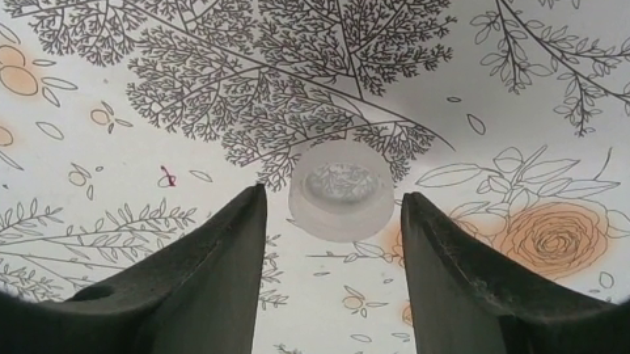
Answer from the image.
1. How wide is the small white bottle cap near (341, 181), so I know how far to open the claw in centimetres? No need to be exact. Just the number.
3
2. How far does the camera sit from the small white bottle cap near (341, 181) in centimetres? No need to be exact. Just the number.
16
